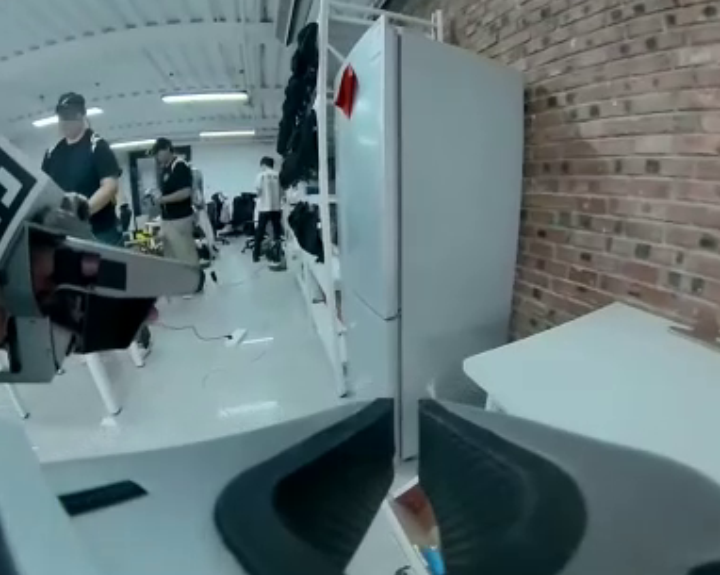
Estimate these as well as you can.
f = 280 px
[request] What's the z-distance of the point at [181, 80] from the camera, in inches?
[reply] Looks like 127.6 in.
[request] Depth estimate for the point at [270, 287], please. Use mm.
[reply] About 3307 mm from the camera.
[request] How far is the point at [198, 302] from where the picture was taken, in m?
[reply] Its depth is about 2.886 m.
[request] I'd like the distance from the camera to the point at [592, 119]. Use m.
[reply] I'd say 0.593 m.
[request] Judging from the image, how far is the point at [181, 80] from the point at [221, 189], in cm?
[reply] I get 178.5 cm.
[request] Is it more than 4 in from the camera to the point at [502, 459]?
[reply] no
